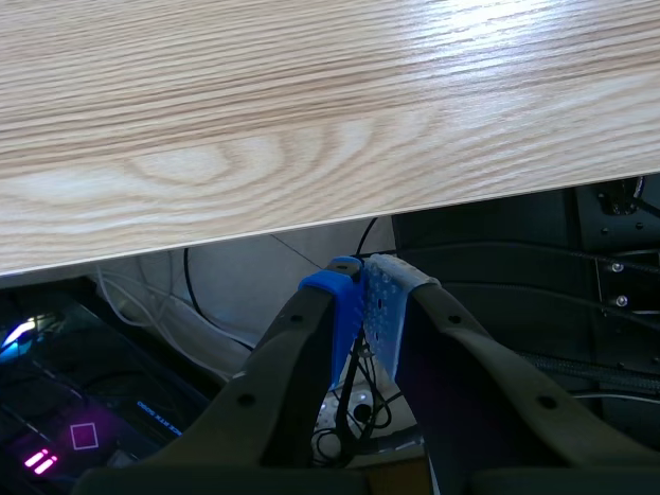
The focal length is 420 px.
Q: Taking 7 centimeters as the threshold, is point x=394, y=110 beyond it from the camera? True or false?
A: true
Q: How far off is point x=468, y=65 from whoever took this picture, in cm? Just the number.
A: 14.6
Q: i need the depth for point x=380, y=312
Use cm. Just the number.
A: 11.7
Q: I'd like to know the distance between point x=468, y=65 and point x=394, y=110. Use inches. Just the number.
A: 1.2
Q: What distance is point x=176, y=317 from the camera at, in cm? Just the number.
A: 91.5
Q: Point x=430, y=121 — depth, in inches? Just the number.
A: 5.8
